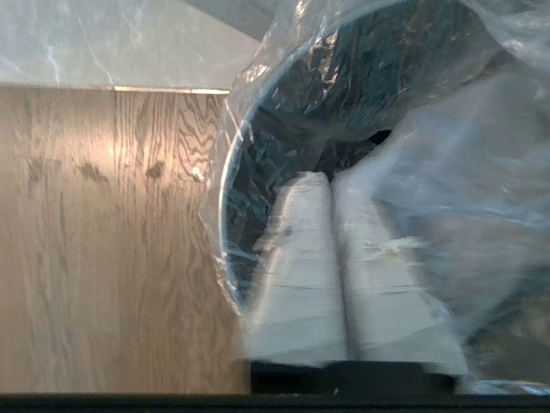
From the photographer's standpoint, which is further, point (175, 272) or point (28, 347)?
point (28, 347)

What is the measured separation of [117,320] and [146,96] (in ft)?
1.283

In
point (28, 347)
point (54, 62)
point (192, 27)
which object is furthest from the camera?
point (28, 347)

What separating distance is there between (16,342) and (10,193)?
32.4 cm

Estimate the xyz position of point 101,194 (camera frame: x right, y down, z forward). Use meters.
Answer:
(-0.295, -0.019, 0.646)

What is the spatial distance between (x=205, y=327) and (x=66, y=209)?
1.114ft

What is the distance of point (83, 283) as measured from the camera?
0.698 metres

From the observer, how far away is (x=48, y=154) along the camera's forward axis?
0.689 m

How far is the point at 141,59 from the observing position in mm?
572

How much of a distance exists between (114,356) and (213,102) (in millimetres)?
494

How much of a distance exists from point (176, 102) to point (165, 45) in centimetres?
8.4

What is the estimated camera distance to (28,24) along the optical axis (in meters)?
0.668

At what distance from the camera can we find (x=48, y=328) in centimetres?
76.1

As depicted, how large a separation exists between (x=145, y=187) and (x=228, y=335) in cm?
26.6

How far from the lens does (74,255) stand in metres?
0.696

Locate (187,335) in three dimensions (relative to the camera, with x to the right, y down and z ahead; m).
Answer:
(-0.141, 0.208, 0.605)

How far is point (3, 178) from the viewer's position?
755 millimetres

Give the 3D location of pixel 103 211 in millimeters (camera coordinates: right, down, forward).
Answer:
(-292, 10, 649)

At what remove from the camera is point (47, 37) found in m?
0.653

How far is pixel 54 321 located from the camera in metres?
0.751

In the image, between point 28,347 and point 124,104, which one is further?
point 28,347

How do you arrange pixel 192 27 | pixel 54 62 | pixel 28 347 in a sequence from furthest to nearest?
pixel 28 347
pixel 54 62
pixel 192 27

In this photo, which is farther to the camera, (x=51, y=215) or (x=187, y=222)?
(x=51, y=215)
